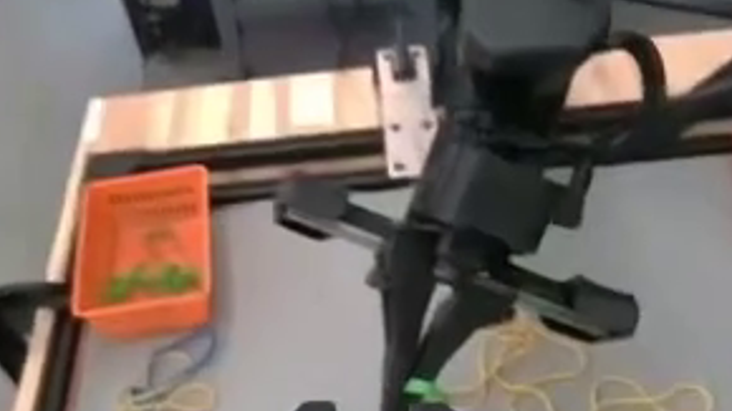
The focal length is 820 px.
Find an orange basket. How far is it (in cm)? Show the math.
Location: (145, 258)
Opposite edges: (76, 252), (210, 252)
Apparent size = 210 - 76 = 134 px
Real size ≈ 11.8 cm
Distance from the camera = focal length × real size / apparent size = 820 × 11.8 / 134 = 72.2 cm
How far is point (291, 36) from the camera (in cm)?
230.4
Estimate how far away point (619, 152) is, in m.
0.74
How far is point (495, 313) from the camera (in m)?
0.39
